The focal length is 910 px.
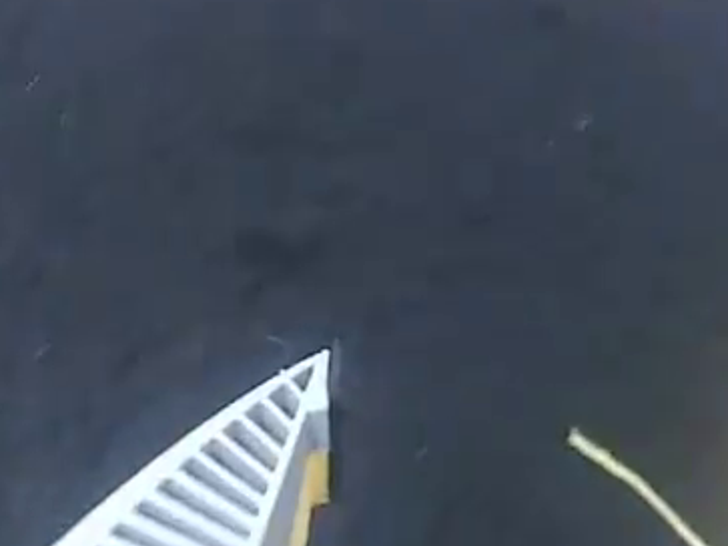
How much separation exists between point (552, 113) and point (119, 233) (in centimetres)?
13.4

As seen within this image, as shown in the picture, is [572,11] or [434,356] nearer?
[434,356]

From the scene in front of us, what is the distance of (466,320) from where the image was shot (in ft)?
0.761

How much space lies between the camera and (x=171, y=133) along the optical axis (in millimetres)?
256

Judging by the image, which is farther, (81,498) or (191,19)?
(191,19)

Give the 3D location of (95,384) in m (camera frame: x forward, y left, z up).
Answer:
(0.211, 0.060, -0.025)

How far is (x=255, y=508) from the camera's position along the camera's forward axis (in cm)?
10.1

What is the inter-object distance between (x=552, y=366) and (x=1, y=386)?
12.8 cm

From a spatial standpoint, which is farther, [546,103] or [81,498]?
[546,103]

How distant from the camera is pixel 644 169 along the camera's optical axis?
270 millimetres

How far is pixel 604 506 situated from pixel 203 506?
0.437ft

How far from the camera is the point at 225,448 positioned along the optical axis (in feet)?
0.353

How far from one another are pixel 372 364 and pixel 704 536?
0.281 ft

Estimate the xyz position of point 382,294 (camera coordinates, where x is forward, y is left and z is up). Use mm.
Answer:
(233, -5, -5)

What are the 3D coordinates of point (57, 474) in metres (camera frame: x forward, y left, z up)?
(0.199, 0.064, -0.042)

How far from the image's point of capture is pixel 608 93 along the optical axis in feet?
0.943

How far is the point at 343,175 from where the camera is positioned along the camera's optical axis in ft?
0.835

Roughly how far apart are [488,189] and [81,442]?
4.93 inches

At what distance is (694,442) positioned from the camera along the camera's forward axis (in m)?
0.220

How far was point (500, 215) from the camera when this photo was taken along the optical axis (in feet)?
0.830

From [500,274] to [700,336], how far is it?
5.6cm
